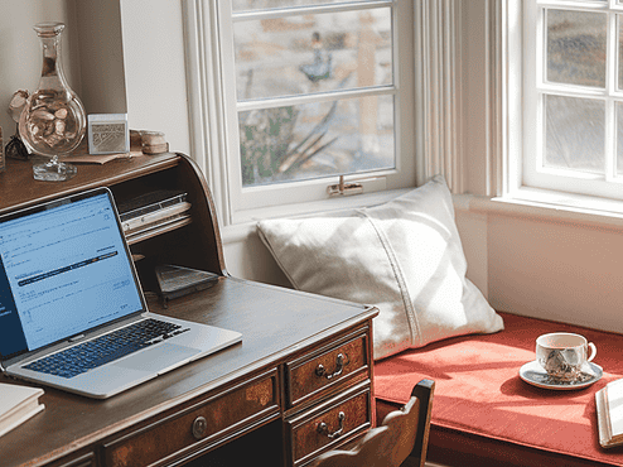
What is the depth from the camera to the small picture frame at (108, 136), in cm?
266.0
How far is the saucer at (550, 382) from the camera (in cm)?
293.8
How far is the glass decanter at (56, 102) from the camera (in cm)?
252.9
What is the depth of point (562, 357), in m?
2.914
